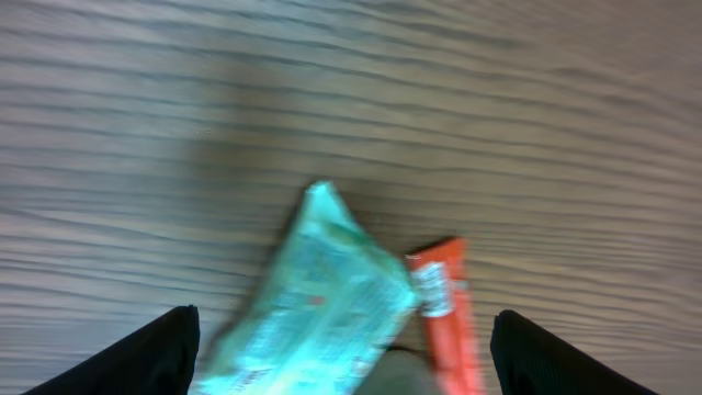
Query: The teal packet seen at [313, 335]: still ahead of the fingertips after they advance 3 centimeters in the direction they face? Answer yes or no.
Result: yes
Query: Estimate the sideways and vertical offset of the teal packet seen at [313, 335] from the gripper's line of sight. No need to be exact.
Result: The offset is 2 centimeters left and 6 centimeters down.
